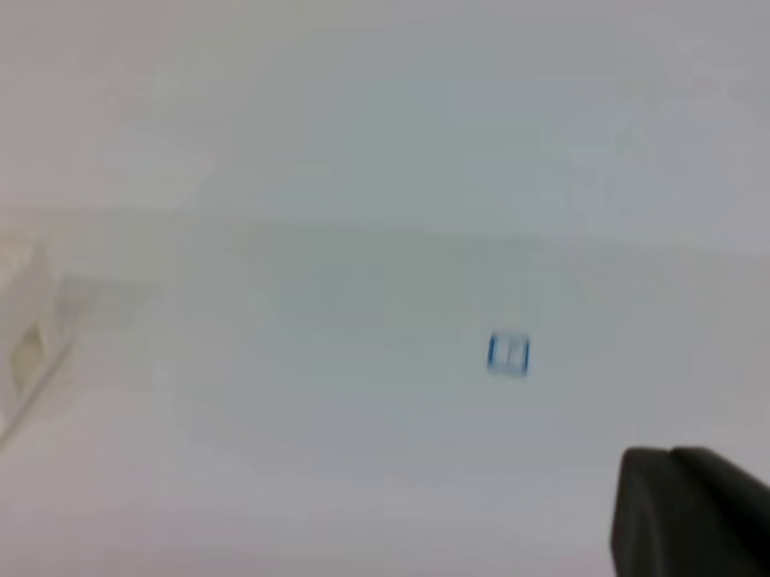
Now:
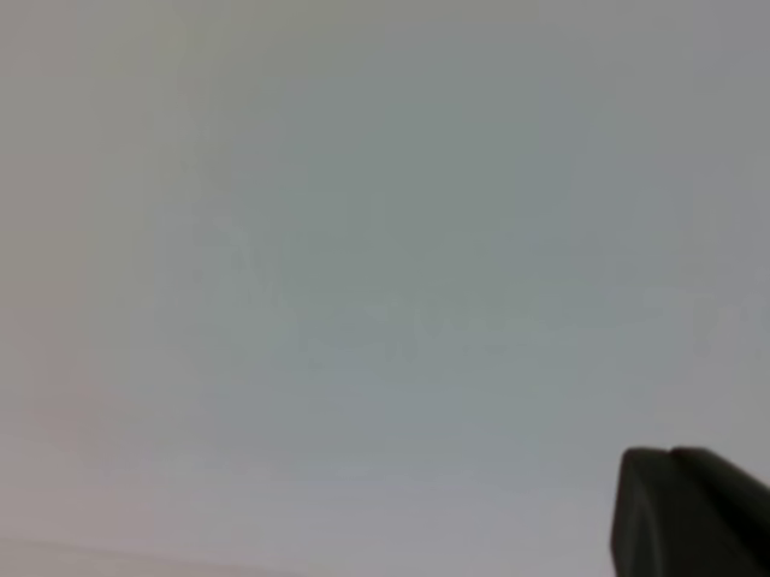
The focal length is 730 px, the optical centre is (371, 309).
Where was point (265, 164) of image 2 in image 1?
out of view
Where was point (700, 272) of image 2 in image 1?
out of view
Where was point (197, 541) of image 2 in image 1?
[269, 196]
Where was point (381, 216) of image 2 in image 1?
out of view
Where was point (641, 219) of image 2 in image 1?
out of view
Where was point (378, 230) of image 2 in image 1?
out of view
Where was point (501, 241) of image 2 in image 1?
out of view
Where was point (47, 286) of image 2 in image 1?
out of view
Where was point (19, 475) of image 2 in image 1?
[67, 134]
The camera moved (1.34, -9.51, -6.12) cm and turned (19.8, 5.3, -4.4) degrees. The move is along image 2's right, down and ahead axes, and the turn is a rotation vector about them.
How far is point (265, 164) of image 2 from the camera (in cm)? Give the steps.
In image 1: out of view, so can't triangulate
Estimated depth ≈ 46.8 cm
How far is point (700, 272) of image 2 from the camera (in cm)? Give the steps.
In image 1: out of view, so can't triangulate
Estimated depth ≈ 48.6 cm
